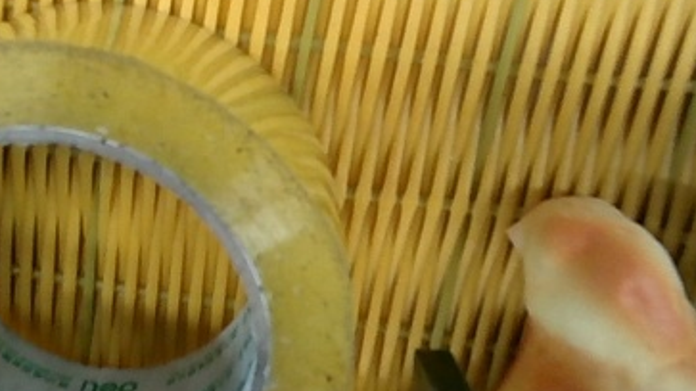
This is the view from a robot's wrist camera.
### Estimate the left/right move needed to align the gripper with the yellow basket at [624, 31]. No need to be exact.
9 cm to the right, approximately.

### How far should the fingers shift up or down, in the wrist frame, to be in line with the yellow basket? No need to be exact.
Shift 7 cm up to line up.

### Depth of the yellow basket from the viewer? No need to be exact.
That's 16 cm.

